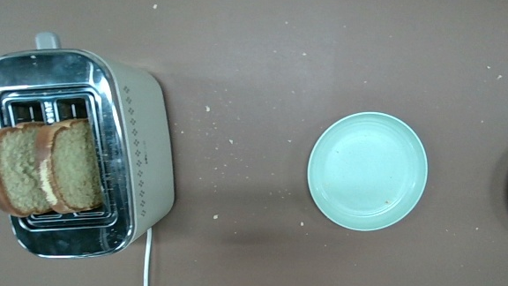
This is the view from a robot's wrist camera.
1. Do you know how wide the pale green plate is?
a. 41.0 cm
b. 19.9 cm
b. 19.9 cm
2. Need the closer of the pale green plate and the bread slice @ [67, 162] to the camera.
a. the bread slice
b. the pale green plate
a. the bread slice
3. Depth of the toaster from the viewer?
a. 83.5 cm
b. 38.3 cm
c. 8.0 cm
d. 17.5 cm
b. 38.3 cm
